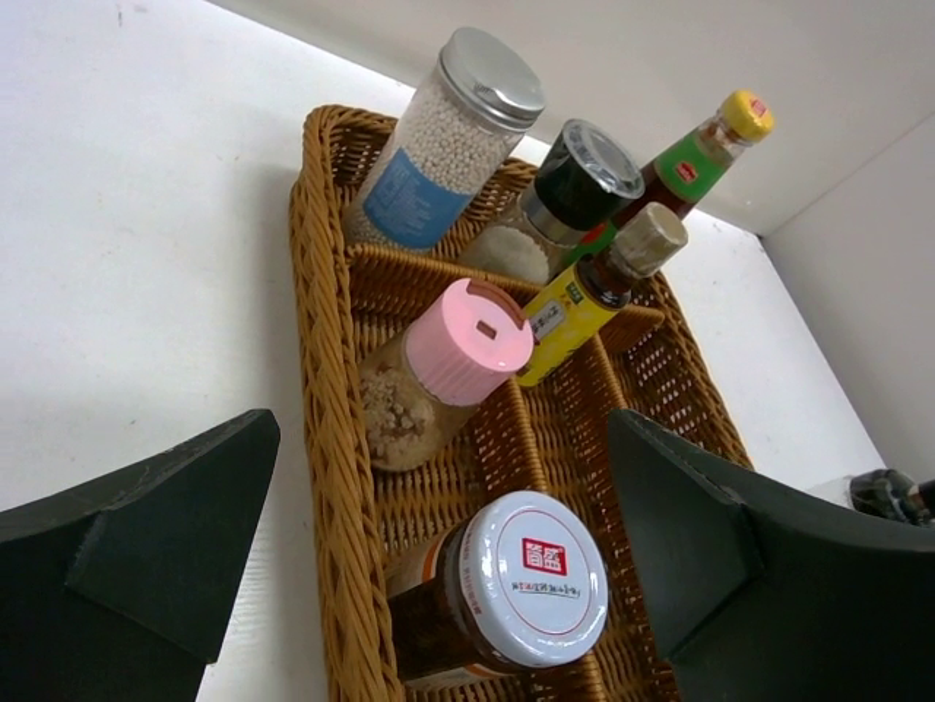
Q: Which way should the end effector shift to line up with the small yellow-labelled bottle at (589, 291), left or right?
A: Right.
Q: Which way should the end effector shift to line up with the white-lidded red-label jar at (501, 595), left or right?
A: Right.
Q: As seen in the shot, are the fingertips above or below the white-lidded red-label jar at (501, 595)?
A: Above.
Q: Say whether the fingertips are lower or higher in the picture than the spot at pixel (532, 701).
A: Higher.
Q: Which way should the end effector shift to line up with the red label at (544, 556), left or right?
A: Right.
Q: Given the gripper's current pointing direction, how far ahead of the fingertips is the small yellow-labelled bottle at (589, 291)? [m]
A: ~0.143 metres.
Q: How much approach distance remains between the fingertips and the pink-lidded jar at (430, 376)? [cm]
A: ~6.7 centimetres.
